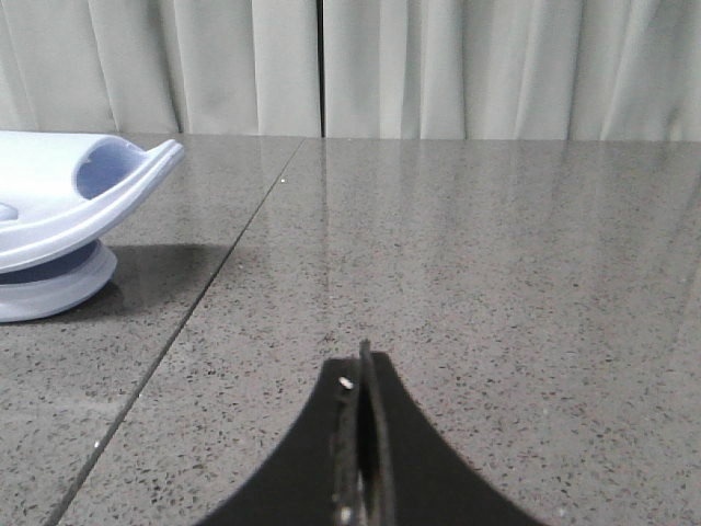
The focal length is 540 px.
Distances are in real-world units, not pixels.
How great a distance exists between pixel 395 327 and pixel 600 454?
0.390ft

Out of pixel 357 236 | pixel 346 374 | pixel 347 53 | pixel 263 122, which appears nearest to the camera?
pixel 346 374

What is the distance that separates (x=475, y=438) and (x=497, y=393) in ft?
0.106

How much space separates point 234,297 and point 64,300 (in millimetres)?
95

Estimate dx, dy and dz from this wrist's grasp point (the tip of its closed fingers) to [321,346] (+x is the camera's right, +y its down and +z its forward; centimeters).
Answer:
(-1.7, 1.9, 16.8)

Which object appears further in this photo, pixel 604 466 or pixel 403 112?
pixel 403 112

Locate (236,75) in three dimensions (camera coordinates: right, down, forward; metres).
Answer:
(-0.149, -0.235, 0.728)

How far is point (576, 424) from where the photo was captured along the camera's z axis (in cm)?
23.3

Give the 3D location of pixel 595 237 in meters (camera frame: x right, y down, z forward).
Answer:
(0.192, -0.010, 0.420)

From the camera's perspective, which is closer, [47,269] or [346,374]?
[346,374]

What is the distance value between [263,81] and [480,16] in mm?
286

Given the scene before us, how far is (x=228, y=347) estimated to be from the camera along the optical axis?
28.5cm

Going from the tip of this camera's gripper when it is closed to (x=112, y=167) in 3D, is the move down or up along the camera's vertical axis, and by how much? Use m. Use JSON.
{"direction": "up", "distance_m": 0.082}

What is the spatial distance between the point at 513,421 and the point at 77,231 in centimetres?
23.3

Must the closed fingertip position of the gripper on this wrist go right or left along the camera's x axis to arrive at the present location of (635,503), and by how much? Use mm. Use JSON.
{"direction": "right", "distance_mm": 101}

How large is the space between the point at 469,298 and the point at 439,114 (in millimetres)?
425

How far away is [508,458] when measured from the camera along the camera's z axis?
21.5 centimetres

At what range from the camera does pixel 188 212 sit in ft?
1.545

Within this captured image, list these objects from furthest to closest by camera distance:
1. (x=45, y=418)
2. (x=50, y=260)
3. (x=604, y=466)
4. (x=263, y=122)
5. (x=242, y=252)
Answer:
(x=263, y=122), (x=242, y=252), (x=50, y=260), (x=45, y=418), (x=604, y=466)

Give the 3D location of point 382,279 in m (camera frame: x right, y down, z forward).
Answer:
(0.024, 0.020, 0.355)

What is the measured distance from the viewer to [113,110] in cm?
74.5

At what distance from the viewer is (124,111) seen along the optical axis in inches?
29.34

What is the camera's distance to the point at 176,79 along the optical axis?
733mm

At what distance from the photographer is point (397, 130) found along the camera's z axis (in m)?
0.714

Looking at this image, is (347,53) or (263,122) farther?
(263,122)

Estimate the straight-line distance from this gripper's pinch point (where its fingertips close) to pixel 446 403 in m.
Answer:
0.140

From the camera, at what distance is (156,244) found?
40.6cm
